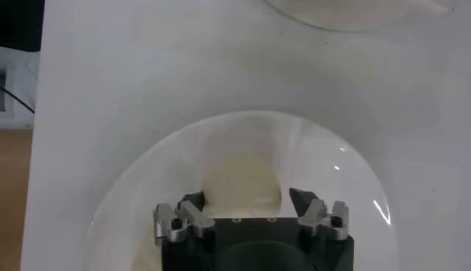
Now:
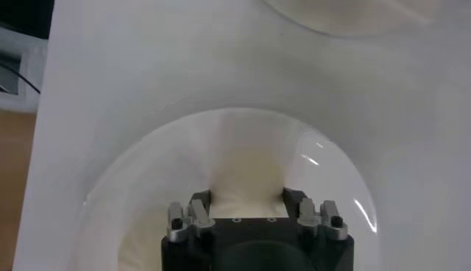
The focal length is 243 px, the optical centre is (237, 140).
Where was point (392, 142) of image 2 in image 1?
[400, 135]
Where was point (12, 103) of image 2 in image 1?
[0, 120]
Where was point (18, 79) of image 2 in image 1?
[5, 95]
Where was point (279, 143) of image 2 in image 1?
[287, 146]
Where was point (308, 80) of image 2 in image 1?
[311, 78]
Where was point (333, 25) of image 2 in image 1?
[332, 19]
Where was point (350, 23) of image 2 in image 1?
[350, 16]
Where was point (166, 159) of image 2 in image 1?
[171, 171]
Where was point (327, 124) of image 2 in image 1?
[333, 122]
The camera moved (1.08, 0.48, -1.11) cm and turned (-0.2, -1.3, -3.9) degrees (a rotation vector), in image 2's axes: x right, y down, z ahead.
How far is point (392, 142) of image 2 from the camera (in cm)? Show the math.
Same point in image 1: (400, 135)
Lens distortion: small
Without the rotation = (400, 135) rotated by (0.2, 1.3, 3.9) degrees = (408, 146)
Shift in x = 408 - 392 = 16 px
Pixels from centre = 408 - 237 = 171 px
Depth = (focal length * move right - pixels from centre * move ahead) / shift = (243 * 1.08 - 171 * (-1.11)) / 16 = (262.44 - (-189.81)) / 16 = 452.25 / 16 = 28.3 cm
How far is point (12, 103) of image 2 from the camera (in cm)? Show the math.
Same point in image 1: (0, 120)
Lens distortion: small
Without the rotation = (0, 120) rotated by (0.2, 1.3, 3.9) degrees = (12, 104)
Shift in y = 104 - 103 = 1 px, too small to triangulate
Depth: about 70.1 cm
